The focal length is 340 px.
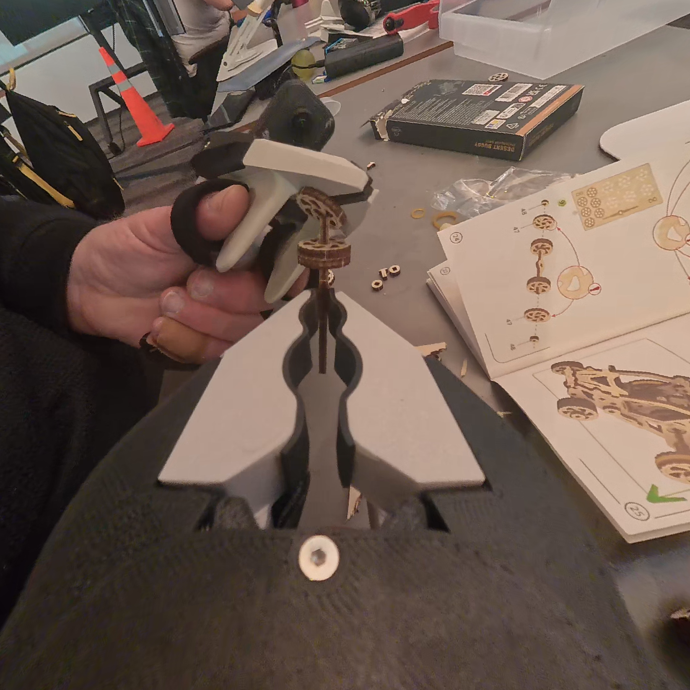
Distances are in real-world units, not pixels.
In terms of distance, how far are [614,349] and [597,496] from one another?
83 mm

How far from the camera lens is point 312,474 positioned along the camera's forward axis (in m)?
0.19

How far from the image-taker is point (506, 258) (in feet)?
0.62

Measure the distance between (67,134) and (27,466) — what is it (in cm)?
146.5

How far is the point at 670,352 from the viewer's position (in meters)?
0.17

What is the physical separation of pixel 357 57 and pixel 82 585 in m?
0.70

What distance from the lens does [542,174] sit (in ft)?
0.90

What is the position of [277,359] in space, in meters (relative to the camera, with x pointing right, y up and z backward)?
(-0.019, -0.003, -0.092)

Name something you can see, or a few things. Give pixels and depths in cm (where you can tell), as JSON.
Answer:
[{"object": "thin dark wooden axle stick", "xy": [321, 335]}, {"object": "grey tabletop", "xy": [408, 192], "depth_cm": 32.1}]

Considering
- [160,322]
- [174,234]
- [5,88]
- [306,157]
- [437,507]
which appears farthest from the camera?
[5,88]

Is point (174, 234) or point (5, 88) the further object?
point (5, 88)

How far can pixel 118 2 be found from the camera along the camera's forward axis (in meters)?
1.45

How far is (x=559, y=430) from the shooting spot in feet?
0.52

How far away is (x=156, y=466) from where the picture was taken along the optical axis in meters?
0.07

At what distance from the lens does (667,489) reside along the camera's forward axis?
0.433 feet

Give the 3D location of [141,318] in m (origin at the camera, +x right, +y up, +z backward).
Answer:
(-0.120, 0.016, -0.189)

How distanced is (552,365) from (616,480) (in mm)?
63
